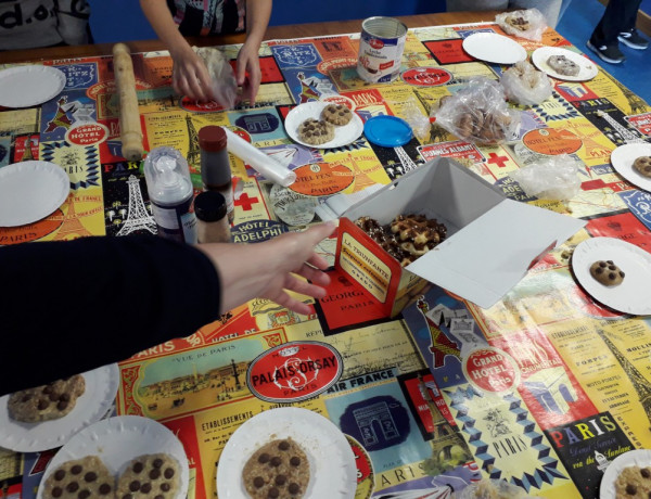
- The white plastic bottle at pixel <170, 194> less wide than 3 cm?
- No
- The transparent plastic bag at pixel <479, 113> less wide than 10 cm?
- No
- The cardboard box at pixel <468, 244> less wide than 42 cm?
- Yes
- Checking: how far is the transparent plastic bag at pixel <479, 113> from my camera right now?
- The depth is 146.8 cm.
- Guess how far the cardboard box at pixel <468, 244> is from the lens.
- Maybe 105.6 cm.
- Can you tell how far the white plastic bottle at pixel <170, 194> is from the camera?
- It's roughly 106.4 cm from the lens.
